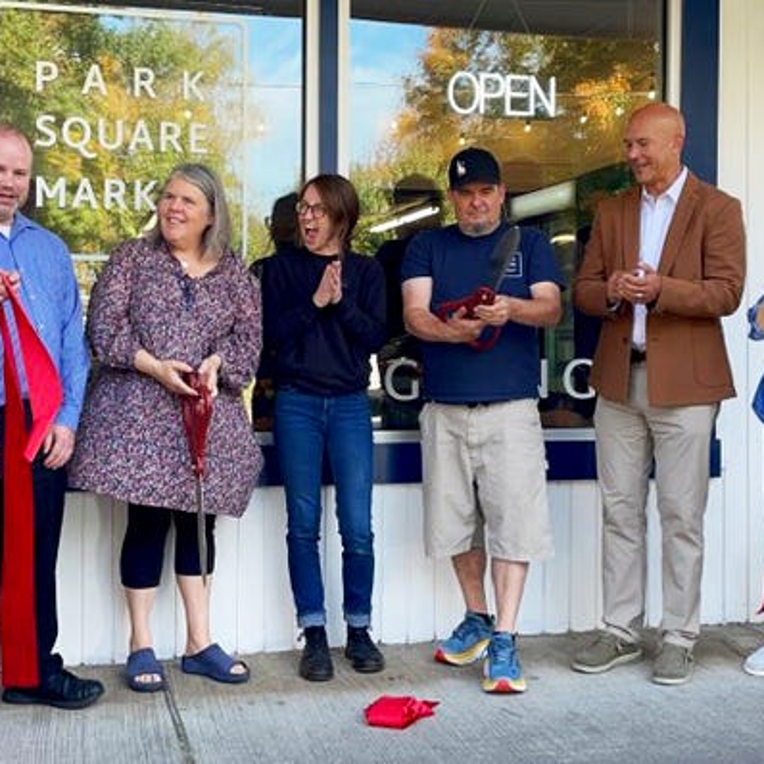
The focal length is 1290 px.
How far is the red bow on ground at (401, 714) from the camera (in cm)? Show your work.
Opposite edges: (363, 711), (434, 713)
Physical span ≈ 21.4 cm
Span in the image = √((434 − 363)² + (713 − 711)²) = 71 px
Depth = focal length × physical span ÷ span in the image = 1290 × 21.4 ÷ 71 = 388.8 cm
